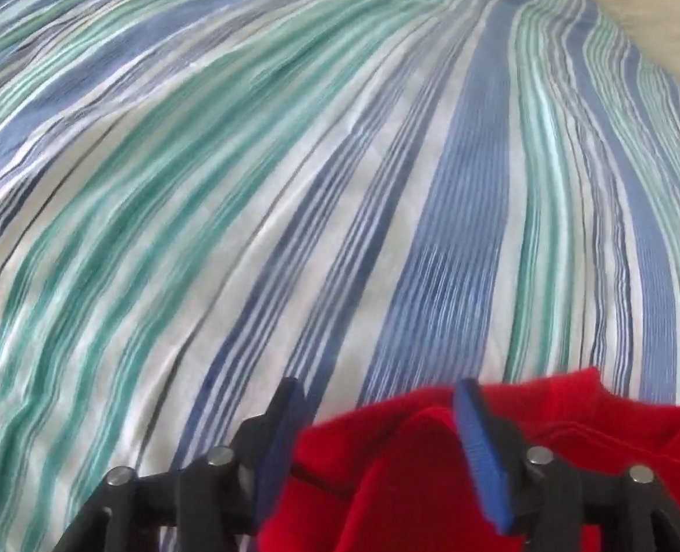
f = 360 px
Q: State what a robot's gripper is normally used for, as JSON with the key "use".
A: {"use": "grasping and holding objects"}
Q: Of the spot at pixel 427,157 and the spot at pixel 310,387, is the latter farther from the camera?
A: No
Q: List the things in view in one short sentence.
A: A striped sheet, a piece of red fabric and two gripper fingers are in view.
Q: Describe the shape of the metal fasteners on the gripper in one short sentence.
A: The metal fasteners have round heads.
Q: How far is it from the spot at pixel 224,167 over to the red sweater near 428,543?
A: Around 204 millimetres
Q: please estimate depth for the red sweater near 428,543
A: Around 106 millimetres
